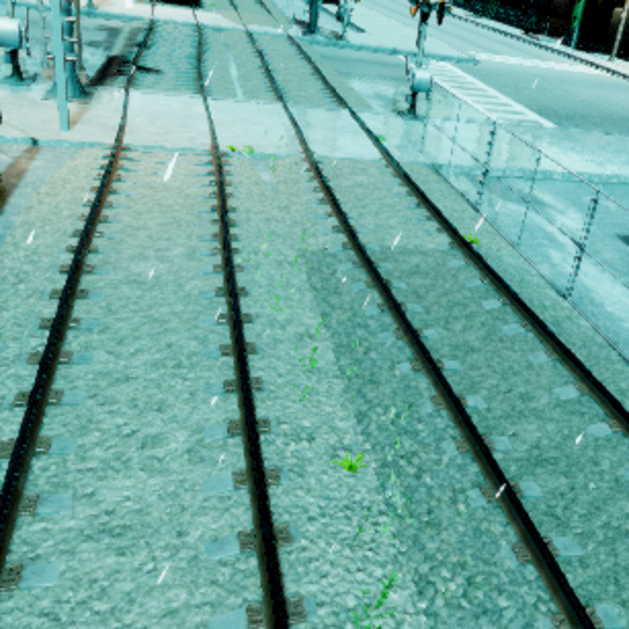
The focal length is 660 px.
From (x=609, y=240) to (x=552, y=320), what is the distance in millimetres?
5858

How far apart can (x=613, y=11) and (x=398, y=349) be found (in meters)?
53.2

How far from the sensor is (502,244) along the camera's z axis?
41.7 ft

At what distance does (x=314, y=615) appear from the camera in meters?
5.55

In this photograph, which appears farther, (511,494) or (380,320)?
(380,320)

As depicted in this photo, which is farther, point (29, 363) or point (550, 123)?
point (550, 123)

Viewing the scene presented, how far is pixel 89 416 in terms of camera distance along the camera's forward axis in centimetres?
754

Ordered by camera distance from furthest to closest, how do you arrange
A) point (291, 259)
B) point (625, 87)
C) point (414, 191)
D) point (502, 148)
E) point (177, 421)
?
point (625, 87)
point (502, 148)
point (414, 191)
point (291, 259)
point (177, 421)

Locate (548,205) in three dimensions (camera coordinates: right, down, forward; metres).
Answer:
(6.10, -2.83, 16.12)

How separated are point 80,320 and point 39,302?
776 mm

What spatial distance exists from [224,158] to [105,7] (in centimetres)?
2344

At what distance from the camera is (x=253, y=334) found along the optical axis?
9.07 metres

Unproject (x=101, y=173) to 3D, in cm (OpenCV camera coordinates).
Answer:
(-412, -289, 1398)

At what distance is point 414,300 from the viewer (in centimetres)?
1028

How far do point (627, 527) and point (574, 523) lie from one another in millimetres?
572

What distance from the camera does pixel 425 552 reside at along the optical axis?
6.25 meters

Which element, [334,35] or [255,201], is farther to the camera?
[334,35]

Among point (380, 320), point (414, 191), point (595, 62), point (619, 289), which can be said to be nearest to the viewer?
point (380, 320)

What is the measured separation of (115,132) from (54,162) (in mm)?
2243

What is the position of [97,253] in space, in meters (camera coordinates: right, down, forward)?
(-3.19, -0.99, 10.76)

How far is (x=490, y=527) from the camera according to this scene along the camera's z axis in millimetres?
6366

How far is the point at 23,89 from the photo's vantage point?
18.8m

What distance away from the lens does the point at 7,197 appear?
12771mm
